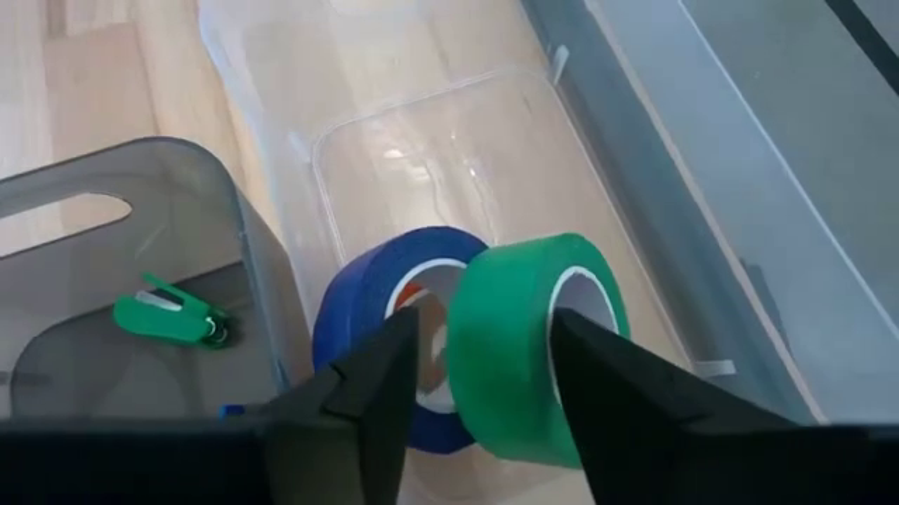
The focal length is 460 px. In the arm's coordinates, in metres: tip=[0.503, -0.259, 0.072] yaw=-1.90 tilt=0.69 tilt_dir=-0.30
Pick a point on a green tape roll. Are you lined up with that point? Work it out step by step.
Green tape roll: pixel (523, 351)
Where the gripper would land if it went straight down: (491, 330)
Error right in the picture ≈ 0.007 m
Error up in the picture ≈ -0.005 m
Picture right, in the arm's axes = (cos(yaw), sin(yaw)) = (cos(-1.90), sin(-1.90)) = (-0.323, -0.946)
Picture up, in the arm's axes = (-sin(yaw), cos(yaw)) = (0.946, -0.323)
Move = error right × picture right + error up × picture up = 0.007 × (-0.323, -0.946) + (-0.005) × (0.946, -0.323) = (-0.007, -0.005) m
New position = tip + move = (0.503, -0.259) + (-0.007, -0.005) = (0.496, -0.264) m
Distance to move = √((-0.007)² + (-0.005)²) = 0.009 m
Lined up (within 0.02 m)? 0.009 < 0.02, so yes
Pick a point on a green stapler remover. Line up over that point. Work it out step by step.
Green stapler remover: pixel (173, 312)
Where the gripper would land if it went straight down: (491, 330)
Error right in the picture ≈ -0.115 m
Error up in the picture ≈ 0.016 m
Picture right, in the arm's axes = (cos(yaw), sin(yaw)) = (cos(-1.90), sin(-1.90)) = (-0.323, -0.946)
Picture up, in the arm's axes = (-sin(yaw), cos(yaw)) = (0.946, -0.323)
Move = error right × picture right + error up × picture up = -0.115 × (-0.323, -0.946) + 0.016 × (0.946, -0.323) = (0.052, 0.104) m
New position = tip + move = (0.503, -0.259) + (0.052, 0.104) = (0.555, -0.155) m
Distance to move = √(0.052² + 0.104²) = 0.116 m
Lined up already (within 0.02 m)? 0.116 ≥ 0.02, so no
